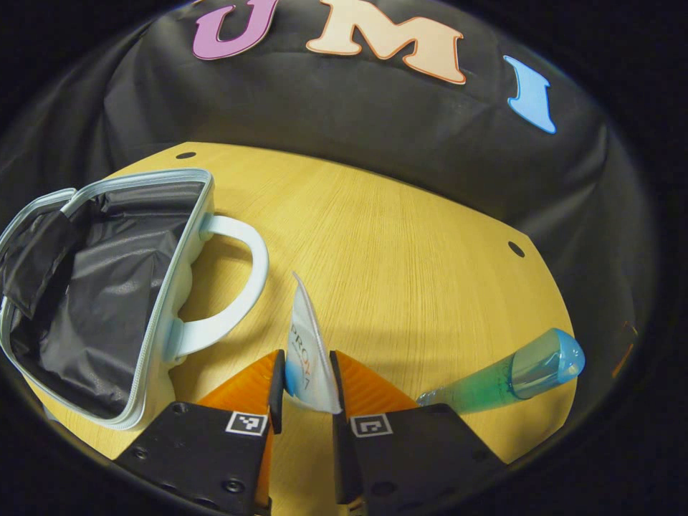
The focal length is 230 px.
**Please tell me the depth of the pale handle at (x=233, y=279) as seen from the camera.
1. 43 cm
2. 21 cm
3. 10 cm
4. 5 cm**
2.

**Please tell me the depth of the table at (x=412, y=244) as seen from the camera.
1. 33 cm
2. 64 cm**
1.

**Please tell me the depth of the point at (x=451, y=375) as seen from the camera.
1. 18 cm
2. 28 cm
3. 43 cm
4. 67 cm**
1.

